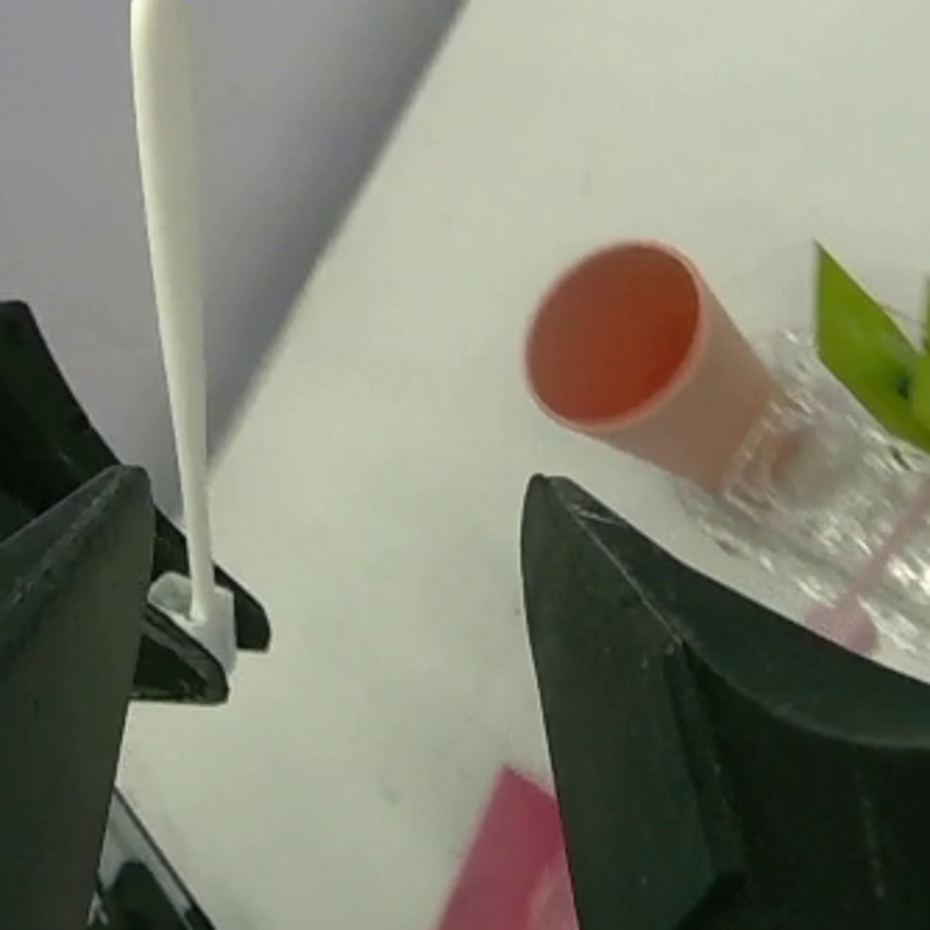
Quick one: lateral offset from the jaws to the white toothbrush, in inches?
Left by 1.4 in.
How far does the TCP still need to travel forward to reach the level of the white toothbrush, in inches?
Approximately 2.1 in.
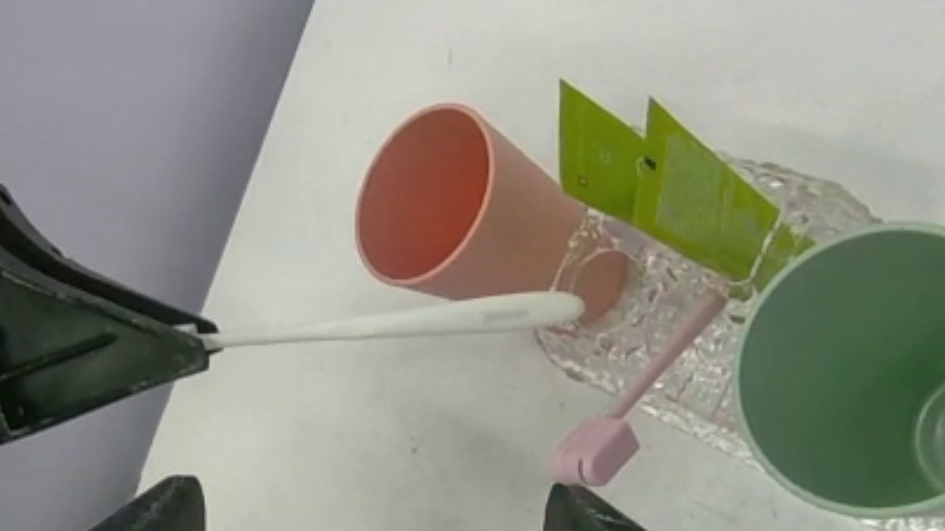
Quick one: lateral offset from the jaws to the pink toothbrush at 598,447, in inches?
Right by 3.1 in.
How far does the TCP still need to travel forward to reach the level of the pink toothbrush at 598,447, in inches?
Approximately 4.5 in.
